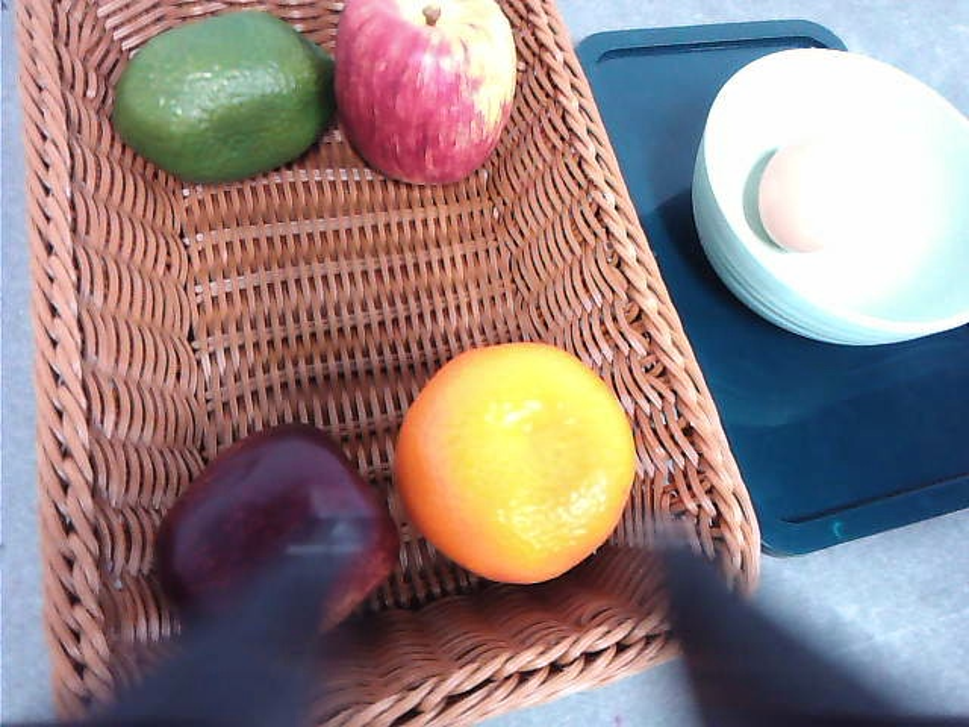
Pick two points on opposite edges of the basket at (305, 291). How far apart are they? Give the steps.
Actual size ≈ 19.8 cm
Edges: (36, 371), (686, 342)
Size in the image = √((686 - 36)² + (371 - 342)²) = 651 px
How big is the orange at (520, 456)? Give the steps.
Actual size ≈ 7.3 cm
Edges: (433, 544), (599, 378)
Size in the image = √((599 - 433)² + (544 - 378)²) = 235 px
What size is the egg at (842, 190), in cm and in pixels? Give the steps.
Actual size ≈ 7.4 cm
Edges: (757, 197), (911, 185)
Size in the image = √((911 - 757)² + (197 - 185)²) = 154 px
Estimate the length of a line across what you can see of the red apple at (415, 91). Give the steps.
Actual size ≈ 6.7 cm
Edges: (336, 91), (514, 91)
Size in the image = 514 - 336 = 178 px
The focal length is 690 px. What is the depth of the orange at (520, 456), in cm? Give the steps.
Distance from the camera = focal length × actual size / size in the image = 690 × 7.3 / 235 = 21.4 cm
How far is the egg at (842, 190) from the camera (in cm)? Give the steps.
Distance from the camera = focal length × actual size / size in the image = 690 × 7.4 / 154 = 33.2 cm
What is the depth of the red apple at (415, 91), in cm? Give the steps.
Distance from the camera = focal length × actual size / size in the image = 690 × 6.7 / 178 = 26.0 cm
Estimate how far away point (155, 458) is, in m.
0.22
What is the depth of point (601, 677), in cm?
19.1
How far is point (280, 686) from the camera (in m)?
0.09
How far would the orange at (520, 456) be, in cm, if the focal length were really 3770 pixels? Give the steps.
Distance from the camera = focal length × actual size / size in the image = 3770 × 7.3 / 235 = 117.1 cm
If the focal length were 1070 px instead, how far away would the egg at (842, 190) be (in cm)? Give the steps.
Distance from the camera = focal length × actual size / size in the image = 1070 × 7.4 / 154 = 51.4 cm
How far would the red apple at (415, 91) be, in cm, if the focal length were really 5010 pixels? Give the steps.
Distance from the camera = focal length × actual size / size in the image = 5010 × 6.7 / 178 = 188.6 cm
